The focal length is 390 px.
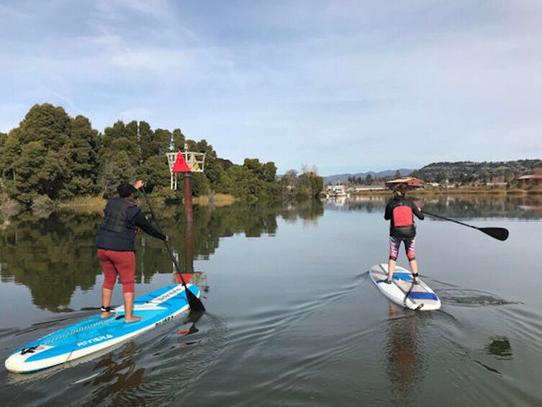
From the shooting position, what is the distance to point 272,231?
707 inches

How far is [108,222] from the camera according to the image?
201 inches

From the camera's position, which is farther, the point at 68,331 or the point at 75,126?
the point at 75,126

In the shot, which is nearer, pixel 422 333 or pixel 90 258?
pixel 422 333

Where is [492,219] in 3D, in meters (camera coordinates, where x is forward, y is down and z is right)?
(21.75, 0.88, 12.31)

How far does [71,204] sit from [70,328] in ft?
121

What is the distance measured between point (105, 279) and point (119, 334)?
2.93 ft

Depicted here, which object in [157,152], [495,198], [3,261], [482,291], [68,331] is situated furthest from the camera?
[495,198]

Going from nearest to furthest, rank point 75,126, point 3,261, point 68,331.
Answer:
point 68,331 → point 3,261 → point 75,126

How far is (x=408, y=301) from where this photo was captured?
607 centimetres

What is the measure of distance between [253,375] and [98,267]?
7.09 m

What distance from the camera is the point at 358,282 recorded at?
26.8 feet

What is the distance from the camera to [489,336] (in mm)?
4920

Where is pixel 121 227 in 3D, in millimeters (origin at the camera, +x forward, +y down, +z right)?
(5106, 322, -1968)

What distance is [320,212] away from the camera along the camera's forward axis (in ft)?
106

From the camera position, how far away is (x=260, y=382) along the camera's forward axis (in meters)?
3.77

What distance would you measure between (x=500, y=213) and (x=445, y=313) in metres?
24.4

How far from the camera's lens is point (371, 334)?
5.00 m

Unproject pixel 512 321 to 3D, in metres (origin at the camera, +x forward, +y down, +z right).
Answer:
(5.50, 1.66, 3.39)

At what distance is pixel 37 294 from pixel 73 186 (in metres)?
33.5

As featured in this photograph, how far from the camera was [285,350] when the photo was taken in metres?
4.54

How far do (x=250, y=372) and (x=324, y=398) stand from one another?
0.86 m
